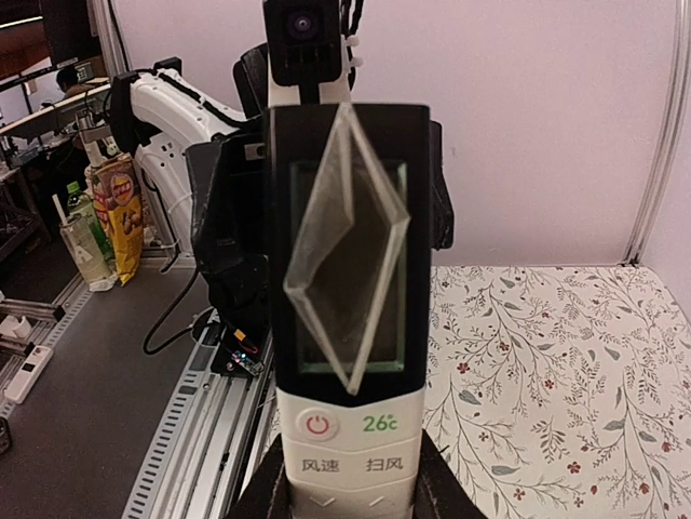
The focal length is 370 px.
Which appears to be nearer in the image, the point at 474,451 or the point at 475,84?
the point at 474,451

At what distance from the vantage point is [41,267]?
2272 mm

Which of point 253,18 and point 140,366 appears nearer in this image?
point 253,18

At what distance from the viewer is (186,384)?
19.18 inches

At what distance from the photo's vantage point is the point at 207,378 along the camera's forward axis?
19.51 inches

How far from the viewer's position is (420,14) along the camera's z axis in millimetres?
469

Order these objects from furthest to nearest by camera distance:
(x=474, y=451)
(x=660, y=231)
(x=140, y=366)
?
1. (x=660, y=231)
2. (x=140, y=366)
3. (x=474, y=451)

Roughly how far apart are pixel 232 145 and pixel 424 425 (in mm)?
385

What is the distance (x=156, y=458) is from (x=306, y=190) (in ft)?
1.609

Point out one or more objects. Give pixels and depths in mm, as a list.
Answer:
- red power button [316,424]: 63 mm
- display [346,271]: 58 mm

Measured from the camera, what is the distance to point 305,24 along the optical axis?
0.142m

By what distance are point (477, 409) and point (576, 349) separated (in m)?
0.193

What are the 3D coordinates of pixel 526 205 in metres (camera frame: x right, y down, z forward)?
(0.337, -0.096, 0.634)

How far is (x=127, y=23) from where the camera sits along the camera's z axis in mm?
482

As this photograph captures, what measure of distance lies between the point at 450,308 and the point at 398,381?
0.542 meters

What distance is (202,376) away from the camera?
0.499 meters

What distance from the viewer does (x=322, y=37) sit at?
0.145 m

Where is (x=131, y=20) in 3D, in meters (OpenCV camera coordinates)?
(-0.381, -0.418, 0.479)
